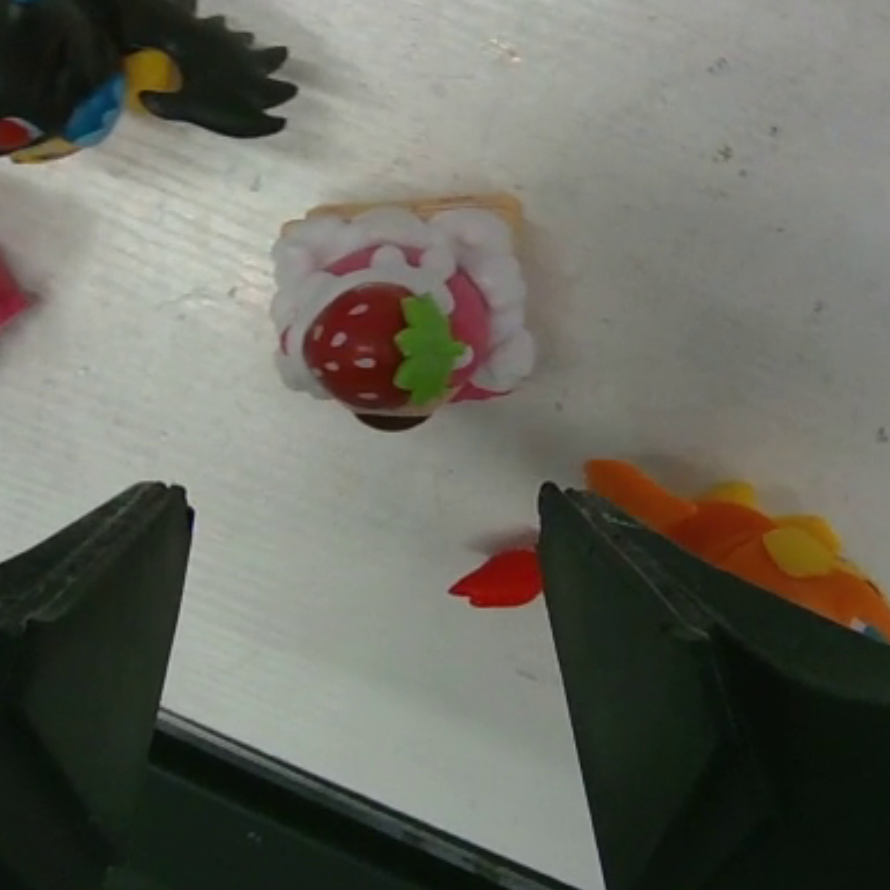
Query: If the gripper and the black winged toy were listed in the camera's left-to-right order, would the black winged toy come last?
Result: No.
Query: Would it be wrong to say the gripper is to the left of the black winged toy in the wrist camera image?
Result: Yes.
